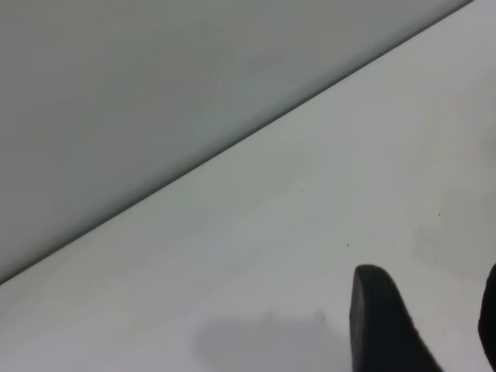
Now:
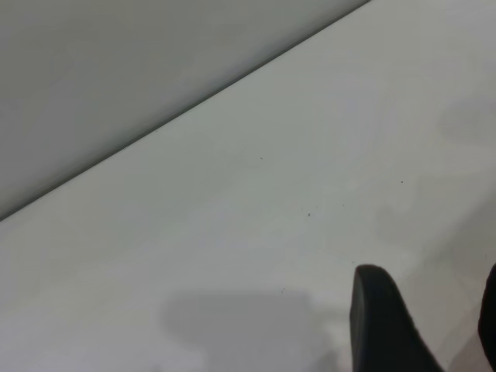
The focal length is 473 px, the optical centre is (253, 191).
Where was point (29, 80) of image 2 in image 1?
[93, 121]
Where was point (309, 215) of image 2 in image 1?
[348, 245]
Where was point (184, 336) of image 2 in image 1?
[227, 361]
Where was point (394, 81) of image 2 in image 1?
[430, 116]
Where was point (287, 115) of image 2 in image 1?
[326, 149]
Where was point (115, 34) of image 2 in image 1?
[170, 79]
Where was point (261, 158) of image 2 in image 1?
[301, 190]
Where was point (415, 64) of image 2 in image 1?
[451, 100]
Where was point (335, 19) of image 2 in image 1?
[372, 58]
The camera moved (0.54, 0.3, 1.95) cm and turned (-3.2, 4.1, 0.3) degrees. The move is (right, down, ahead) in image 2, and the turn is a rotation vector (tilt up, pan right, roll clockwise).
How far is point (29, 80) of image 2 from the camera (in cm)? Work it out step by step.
Match in image 1: (93, 121)
Lens distortion: small
With the camera's turn undone = (93, 121) rotated by (3.2, -4.1, -0.3) degrees = (52, 92)
Shift in x = 52 − 29 = 23 px
Pixels from centre = 52 − 253 = -201 px
Depth = (focal length × move right − pixels from centre × move ahead) ÷ shift = (473 × 0.54 − (-201) × 1.95) ÷ 23 = (255.42 − (-391.95)) ÷ 23 = 647.37 ÷ 23 = 28.1 cm
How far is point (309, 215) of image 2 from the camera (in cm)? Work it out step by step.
Match in image 1: (348, 245)
Lens distortion: small
With the camera's turn undone = (348, 245) rotated by (3.2, -4.1, -0.3) degrees = (313, 217)
Shift in x = 313 − 309 = 4 px, too small to triangulate
Depth ≈ 35.4 cm
